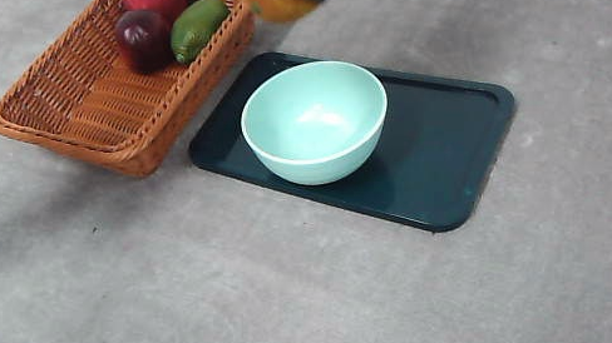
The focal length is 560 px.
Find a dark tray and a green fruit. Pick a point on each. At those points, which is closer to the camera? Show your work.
Dark tray: at (423, 178), depth ≈ 46.9 cm
Green fruit: at (197, 23), depth ≈ 57.1 cm
Depths: 46.9 < 57.1
Closer to the camera: dark tray
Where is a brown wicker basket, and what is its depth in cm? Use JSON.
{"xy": [77, 103], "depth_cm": 62.2}
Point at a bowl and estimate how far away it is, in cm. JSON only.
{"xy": [311, 123], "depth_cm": 51.9}
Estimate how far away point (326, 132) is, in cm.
51.4
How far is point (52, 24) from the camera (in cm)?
75.0
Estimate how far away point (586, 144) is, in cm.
45.2
